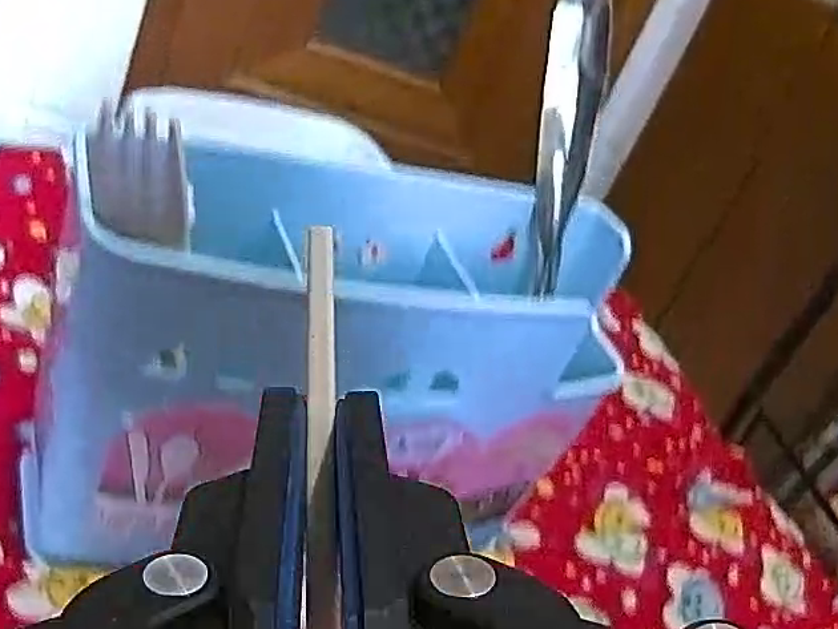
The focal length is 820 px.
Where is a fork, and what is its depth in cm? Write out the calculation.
Pixel: (140, 172)
Edge pixels: (88, 180), (185, 169)
Size in pixels = √((185 - 88)² + (180 - 169)²) = 98 px
Actual size ≈ 2.8 cm
Distance = focal length × actual size / size in pixels = 820 × 2.8 / 98 = 23.4 cm
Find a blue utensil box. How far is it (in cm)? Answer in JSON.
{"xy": [184, 394], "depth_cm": 20.7}
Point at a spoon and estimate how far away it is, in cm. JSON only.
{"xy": [567, 113], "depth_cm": 28.4}
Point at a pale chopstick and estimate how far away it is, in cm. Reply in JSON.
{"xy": [322, 299], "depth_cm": 14.0}
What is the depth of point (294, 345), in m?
0.205
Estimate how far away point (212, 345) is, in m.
0.200
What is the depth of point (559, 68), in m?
0.287
